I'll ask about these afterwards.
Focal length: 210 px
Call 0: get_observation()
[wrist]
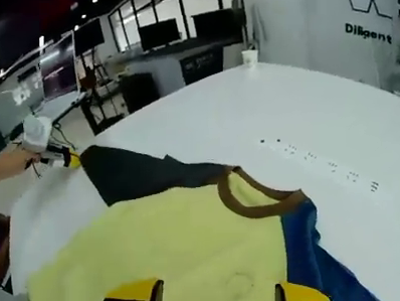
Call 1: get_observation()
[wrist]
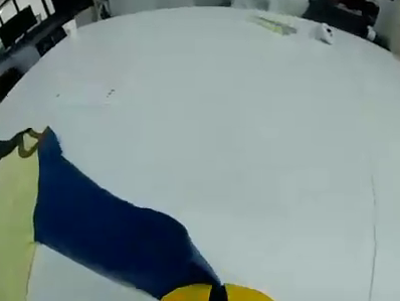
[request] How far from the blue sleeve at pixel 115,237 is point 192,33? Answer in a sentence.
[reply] My estimate is 604 mm.
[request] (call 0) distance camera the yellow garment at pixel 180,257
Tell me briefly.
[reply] Estimated at 244 mm.
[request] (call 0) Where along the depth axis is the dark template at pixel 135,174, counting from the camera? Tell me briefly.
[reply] 405 mm from the camera.
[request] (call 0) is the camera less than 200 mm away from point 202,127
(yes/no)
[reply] No
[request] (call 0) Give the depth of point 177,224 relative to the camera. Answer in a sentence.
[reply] The depth is 286 mm.
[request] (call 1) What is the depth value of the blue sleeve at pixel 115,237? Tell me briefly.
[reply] Depth: 230 mm.
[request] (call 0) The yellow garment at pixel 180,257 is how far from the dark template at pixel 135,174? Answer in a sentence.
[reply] I'd say 210 mm.
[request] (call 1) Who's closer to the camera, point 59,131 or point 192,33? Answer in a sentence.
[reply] That's point 59,131.
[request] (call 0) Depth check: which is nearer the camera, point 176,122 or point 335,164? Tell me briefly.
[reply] Point 335,164.
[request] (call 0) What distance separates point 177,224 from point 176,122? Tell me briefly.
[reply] roughly 329 mm
